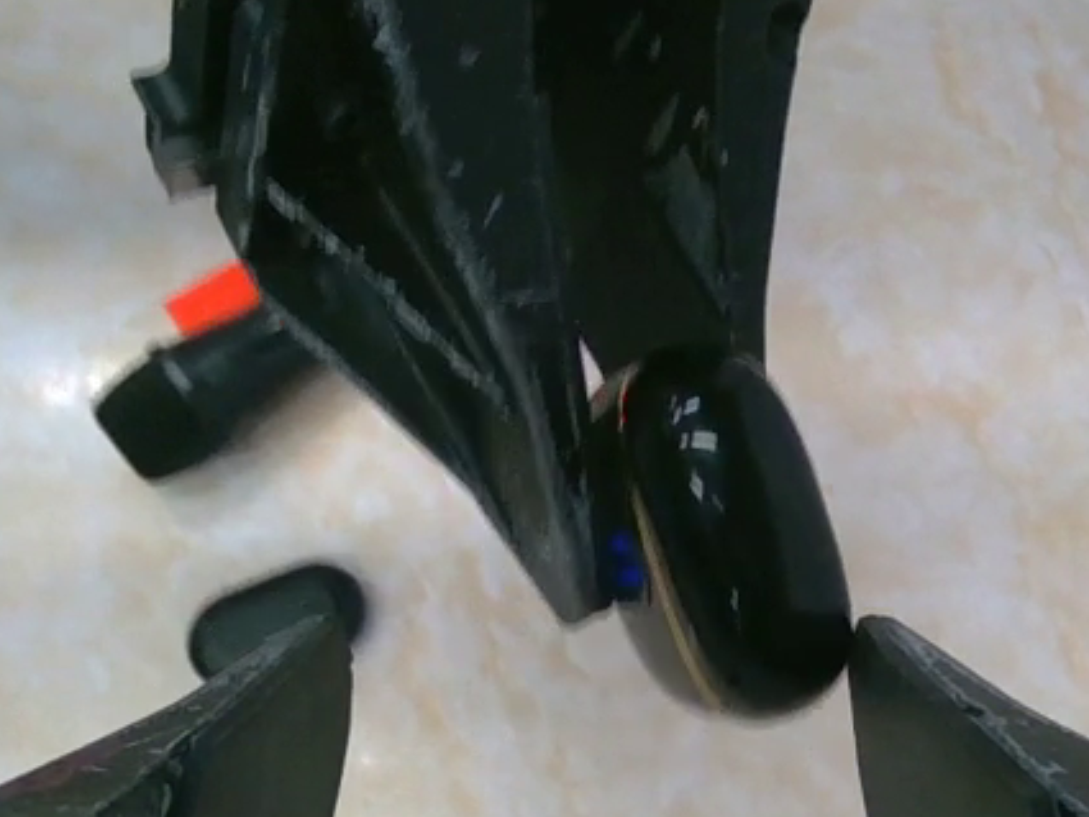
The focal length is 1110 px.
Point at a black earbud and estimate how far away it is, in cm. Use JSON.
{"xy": [713, 523], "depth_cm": 14.0}
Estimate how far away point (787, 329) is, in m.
0.49
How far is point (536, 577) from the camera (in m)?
0.17
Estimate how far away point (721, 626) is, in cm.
14.1
